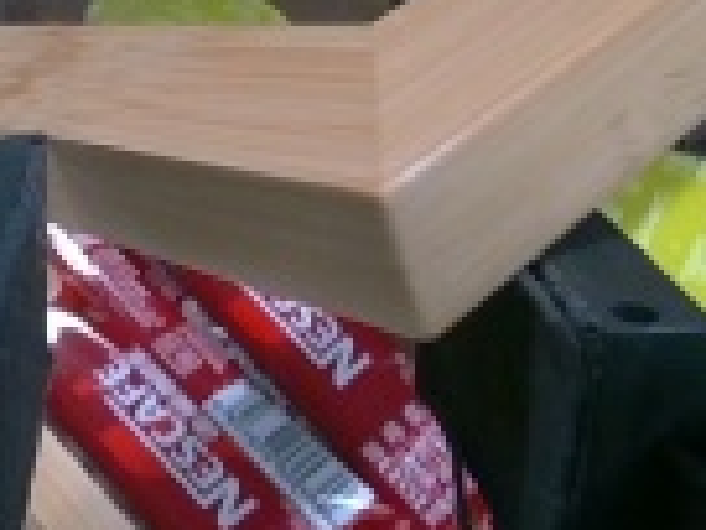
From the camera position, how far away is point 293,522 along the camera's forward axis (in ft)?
0.655

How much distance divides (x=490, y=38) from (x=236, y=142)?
0.022m

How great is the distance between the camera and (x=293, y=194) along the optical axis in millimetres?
82

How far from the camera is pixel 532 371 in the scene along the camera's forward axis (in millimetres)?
85

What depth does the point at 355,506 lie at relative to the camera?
0.210 meters

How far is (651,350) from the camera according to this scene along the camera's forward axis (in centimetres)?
7.8

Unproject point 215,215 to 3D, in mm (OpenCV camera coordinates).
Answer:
(-11, -4, 91)

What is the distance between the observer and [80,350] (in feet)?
0.690

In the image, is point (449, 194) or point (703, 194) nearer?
point (449, 194)

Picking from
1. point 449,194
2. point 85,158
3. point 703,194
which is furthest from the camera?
point 703,194

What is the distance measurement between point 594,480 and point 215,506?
0.415 feet

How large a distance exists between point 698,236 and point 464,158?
0.162 metres

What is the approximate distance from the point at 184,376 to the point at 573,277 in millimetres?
142

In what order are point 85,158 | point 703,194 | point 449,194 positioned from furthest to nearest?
point 703,194, point 85,158, point 449,194

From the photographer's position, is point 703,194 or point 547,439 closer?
point 547,439

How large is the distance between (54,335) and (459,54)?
14.1cm

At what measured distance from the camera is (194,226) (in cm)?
9.4

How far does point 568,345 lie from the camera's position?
0.261ft

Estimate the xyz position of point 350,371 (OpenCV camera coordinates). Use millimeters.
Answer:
(-1, 20, 219)

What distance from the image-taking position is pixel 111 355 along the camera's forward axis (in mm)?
210

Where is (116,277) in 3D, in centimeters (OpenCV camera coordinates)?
(-4.9, 0.3, 22.8)
